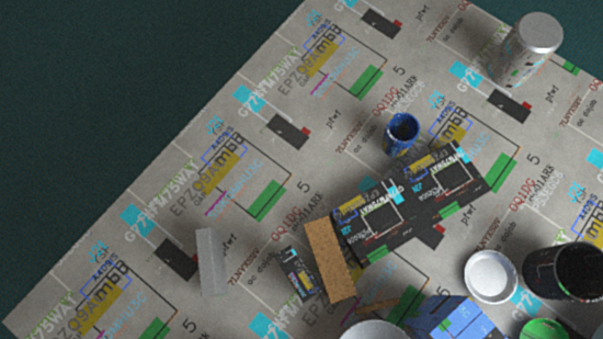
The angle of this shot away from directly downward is 19 deg.
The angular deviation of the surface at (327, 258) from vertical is 90 deg.
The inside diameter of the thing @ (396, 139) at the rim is 46 mm.
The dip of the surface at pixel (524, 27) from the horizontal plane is 2 deg.
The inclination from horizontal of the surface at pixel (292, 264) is 0 deg.
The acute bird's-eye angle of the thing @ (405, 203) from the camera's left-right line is 30 deg.
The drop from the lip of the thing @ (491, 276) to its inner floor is 10 mm.
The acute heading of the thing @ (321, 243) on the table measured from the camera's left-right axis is 71 deg.
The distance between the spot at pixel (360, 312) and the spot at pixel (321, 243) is 115 mm.
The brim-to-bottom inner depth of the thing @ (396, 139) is 70 mm.
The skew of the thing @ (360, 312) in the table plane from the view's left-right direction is 13 deg.
